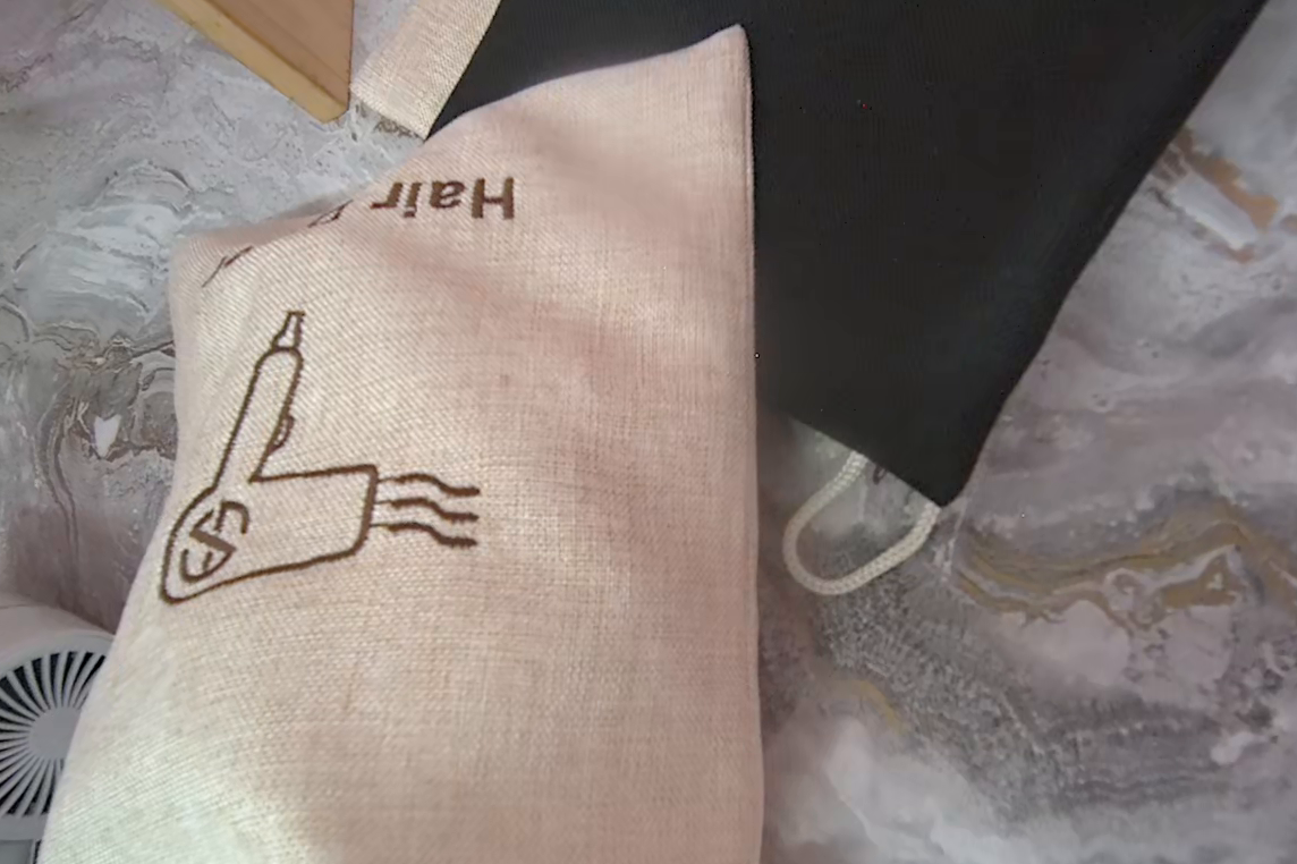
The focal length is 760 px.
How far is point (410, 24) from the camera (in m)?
0.278
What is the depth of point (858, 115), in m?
0.170
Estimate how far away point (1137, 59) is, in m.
0.138
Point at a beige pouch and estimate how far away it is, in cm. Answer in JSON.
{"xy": [424, 706], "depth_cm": 13.2}
